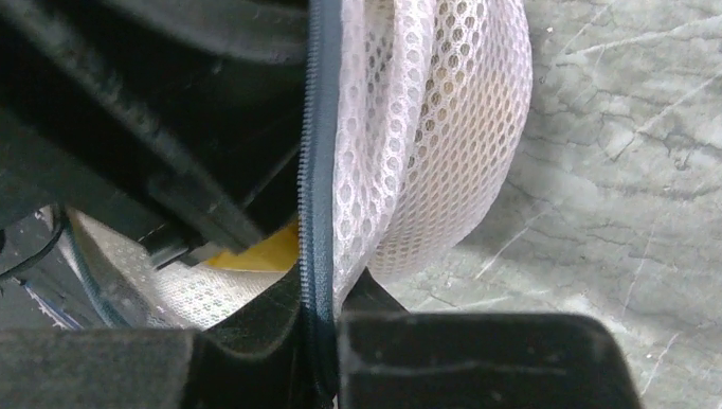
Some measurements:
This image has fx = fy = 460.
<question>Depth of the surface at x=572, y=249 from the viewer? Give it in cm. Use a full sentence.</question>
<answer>From the lens, the surface at x=572, y=249 is about 18.2 centimetres away.</answer>
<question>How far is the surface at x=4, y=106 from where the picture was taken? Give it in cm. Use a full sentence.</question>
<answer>The surface at x=4, y=106 appears at a camera distance of 6.6 centimetres.</answer>
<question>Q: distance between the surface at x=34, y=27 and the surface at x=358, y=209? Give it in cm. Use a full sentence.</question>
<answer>The real-world distance between the surface at x=34, y=27 and the surface at x=358, y=209 is approximately 6.0 centimetres.</answer>
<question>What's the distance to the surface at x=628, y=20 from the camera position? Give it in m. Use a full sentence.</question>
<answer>The distance from the camera to the surface at x=628, y=20 is 0.161 metres.</answer>
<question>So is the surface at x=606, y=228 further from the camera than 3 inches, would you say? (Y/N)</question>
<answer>Y</answer>
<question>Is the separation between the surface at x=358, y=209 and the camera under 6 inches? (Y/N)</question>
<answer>Y</answer>
